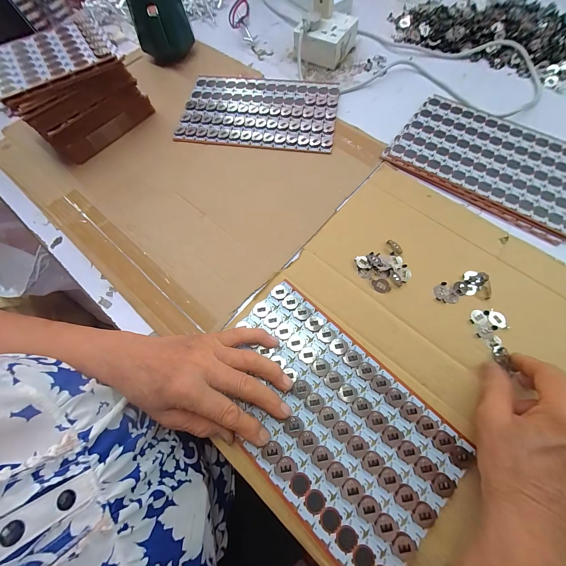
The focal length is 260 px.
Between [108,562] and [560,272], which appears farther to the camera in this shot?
[560,272]

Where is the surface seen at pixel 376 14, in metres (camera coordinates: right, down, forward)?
(0.193, -0.552, 0.528)

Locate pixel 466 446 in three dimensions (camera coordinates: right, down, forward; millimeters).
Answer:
(171, 153, 240)

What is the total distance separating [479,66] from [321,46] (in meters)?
0.283

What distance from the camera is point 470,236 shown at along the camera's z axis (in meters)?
0.327

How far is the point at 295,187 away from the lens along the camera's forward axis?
40.9 centimetres

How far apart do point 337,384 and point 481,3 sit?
2.597 feet

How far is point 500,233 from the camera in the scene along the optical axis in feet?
1.076

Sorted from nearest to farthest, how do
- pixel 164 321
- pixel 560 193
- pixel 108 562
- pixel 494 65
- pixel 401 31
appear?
pixel 108 562 < pixel 164 321 < pixel 560 193 < pixel 494 65 < pixel 401 31

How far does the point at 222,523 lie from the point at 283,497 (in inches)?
6.27

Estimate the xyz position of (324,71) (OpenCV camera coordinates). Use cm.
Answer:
(7.5, -38.7, 46.9)

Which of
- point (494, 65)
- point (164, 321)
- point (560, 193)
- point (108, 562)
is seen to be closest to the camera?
point (108, 562)

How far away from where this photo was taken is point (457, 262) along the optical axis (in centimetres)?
31.1

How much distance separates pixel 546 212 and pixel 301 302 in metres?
0.340

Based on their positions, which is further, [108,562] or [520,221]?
[520,221]

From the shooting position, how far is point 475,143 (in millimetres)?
379

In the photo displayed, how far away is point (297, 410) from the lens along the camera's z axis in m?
0.259

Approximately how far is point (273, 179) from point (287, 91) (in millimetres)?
161

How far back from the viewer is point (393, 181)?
367 millimetres

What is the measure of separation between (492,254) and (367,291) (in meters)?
0.163

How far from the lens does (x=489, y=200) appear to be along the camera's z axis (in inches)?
13.42

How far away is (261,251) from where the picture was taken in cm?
46.7

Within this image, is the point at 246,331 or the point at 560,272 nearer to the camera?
the point at 246,331
